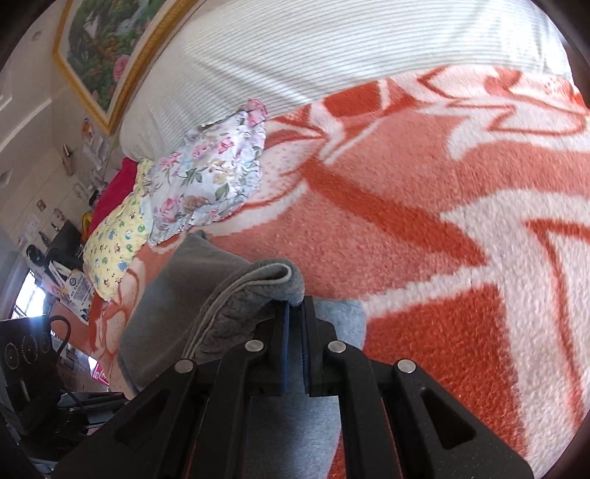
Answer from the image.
**Question:** At which pixel can you see a yellow pillow, and how far away, in millimetres?
**Answer:** 114,247, 582 millimeters

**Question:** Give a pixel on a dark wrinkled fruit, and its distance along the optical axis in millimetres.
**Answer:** Can't see any dark wrinkled fruit.

**Question:** Give a pixel on the orange-and-white blanket, and its distance along the optical axis in millimetres.
**Answer:** 423,235, 176 millimeters

**Question:** Could you check if the point at 319,109 is closer to the camera than 200 millimeters?
**Answer:** No.

**Question:** How far into the scene is the floral pillow @ 210,181, counting from the camera?
**Answer:** ~455 millimeters.

**Question:** Where in the image do you see the striped headboard, and how far from the camera (in millimetres)?
**Answer:** 313,51, 328 millimeters

**Question:** Which is the closer of the two, the point at 155,149 or the point at 427,273?
**Answer:** The point at 427,273.

